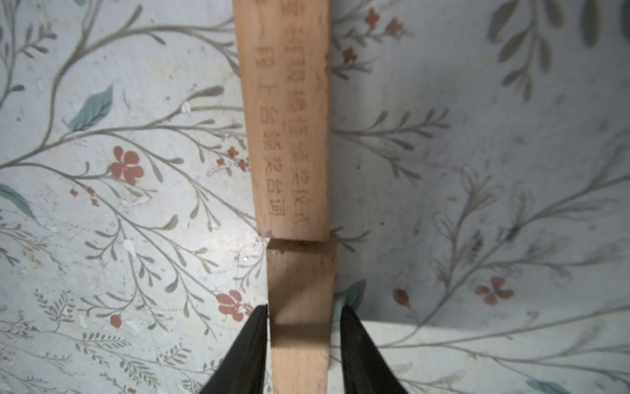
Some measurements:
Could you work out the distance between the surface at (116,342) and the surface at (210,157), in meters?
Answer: 0.137 meters
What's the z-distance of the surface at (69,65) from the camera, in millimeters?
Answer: 83 millimeters
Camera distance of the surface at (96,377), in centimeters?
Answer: 15.4 centimeters
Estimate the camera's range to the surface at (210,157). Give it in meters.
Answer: 0.085 meters
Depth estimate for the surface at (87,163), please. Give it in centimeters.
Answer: 9.6 centimeters
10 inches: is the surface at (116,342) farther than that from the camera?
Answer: no
